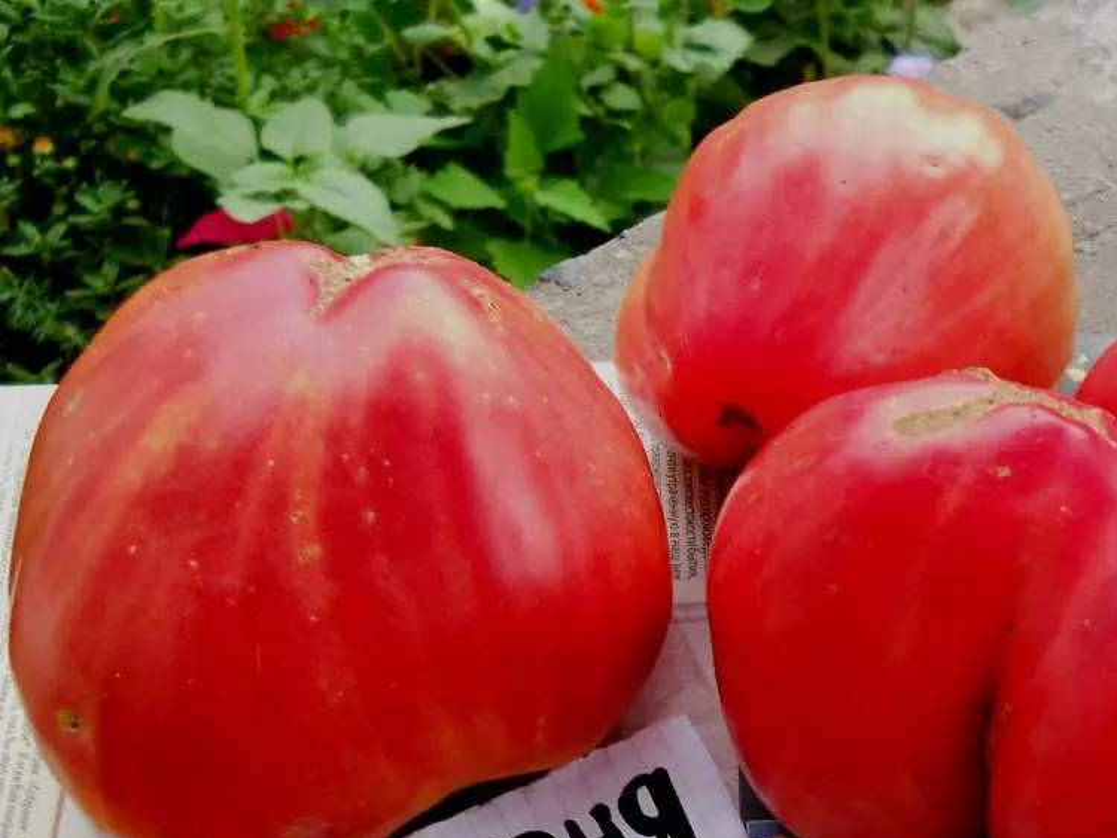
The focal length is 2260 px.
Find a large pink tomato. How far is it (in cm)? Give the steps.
Location: (843, 259)
Edge pixels: (615, 352), (1050, 186)
Span in pixels = √((1050 - 615)² + (352 - 186)²) = 466 px
True span ≈ 8.9 cm
Distance = focal length · true span / span in pixels = 2260 · 8.9 / 466 = 43.2 cm
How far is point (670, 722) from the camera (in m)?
0.44
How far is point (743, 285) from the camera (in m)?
0.42
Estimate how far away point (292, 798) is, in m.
0.39
